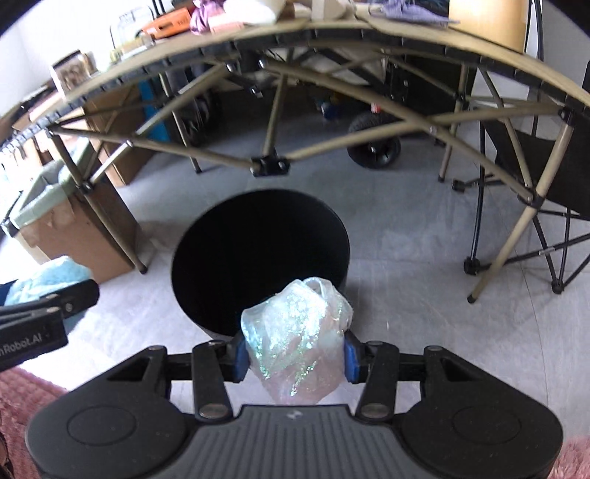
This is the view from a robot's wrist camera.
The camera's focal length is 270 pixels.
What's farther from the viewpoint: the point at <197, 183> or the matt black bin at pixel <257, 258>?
point at <197, 183>
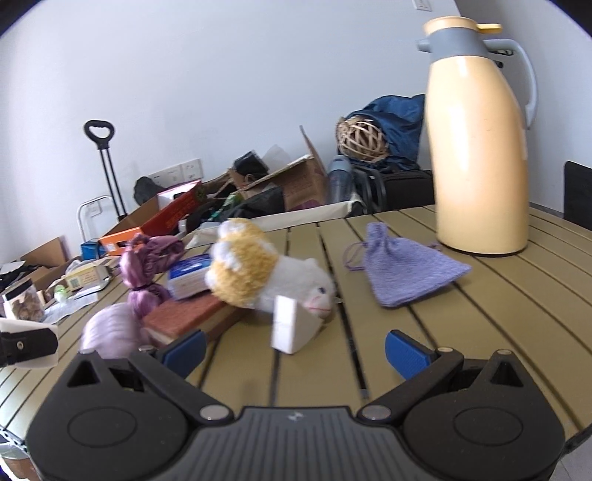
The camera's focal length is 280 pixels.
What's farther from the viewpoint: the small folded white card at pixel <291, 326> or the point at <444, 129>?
point at <444, 129>
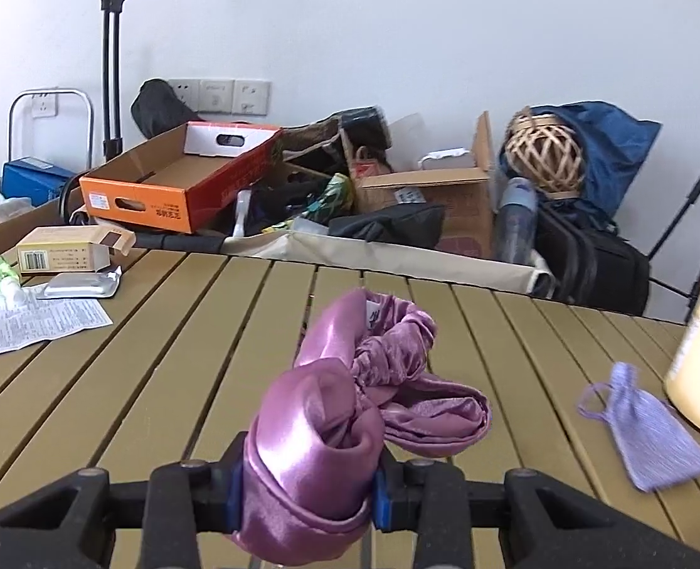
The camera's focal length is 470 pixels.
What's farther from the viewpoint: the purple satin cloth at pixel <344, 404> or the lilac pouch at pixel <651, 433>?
lilac pouch
